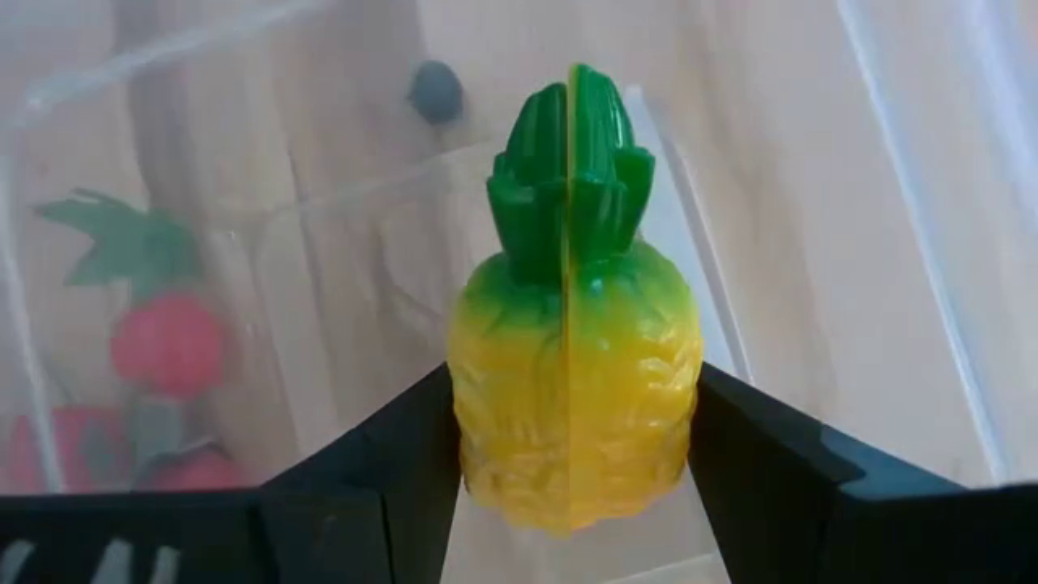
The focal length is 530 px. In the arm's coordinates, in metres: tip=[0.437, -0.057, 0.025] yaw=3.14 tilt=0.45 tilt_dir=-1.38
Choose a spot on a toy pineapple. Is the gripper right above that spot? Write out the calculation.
Toy pineapple: pixel (574, 346)
Going straight down, the gripper lands at: (575, 384)
Offset right in the image ≈ 0.000 m
Offset up in the image ≈ 0.008 m
Image right, in the arm's axes = (cos(yaw), sin(yaw)) = (cos(3.14), sin(3.14)) = (-1.000, 0.002)
Image up, in the arm's axes = (-sin(yaw), cos(yaw)) = (-0.002, -1.000)
Move = offset right · image right + offset up · image up = 0.000 · (-1.000, 0.002) + 0.008 · (-0.002, -1.000) = (0.000, -0.008) m
New position = tip + move = (0.437, -0.057) + (0.000, -0.008) = (0.437, -0.065) m
Length of the move = √(0.000² + (-0.008)²) = 0.008 m
Lined up (within 0.02 m)? 0.008 < 0.02, so yes
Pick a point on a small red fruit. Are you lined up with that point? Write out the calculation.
Small red fruit: pixel (167, 339)
Going straight down, the gripper lands at: (575, 384)
Offset right in the image ≈ -0.114 m
Offset up in the image ≈ 0.009 m
Image right, in the arm's axes = (cos(yaw), sin(yaw)) = (cos(3.14), sin(3.14)) = (-1.000, 0.002)
Image up, in the arm's axes = (-sin(yaw), cos(yaw)) = (-0.002, -1.000)
Move = offset right · image right + offset up · image up = -0.114 · (-1.000, 0.002) + 0.009 · (-0.002, -1.000) = (0.114, -0.009) m
New position = tip + move = (0.437, -0.057) + (0.114, -0.009) = (0.551, -0.066) m
Length of the move = √(0.114² + (-0.009)²) = 0.114 m
Lined up (within 0.02 m)? 0.114 ≥ 0.02, so no
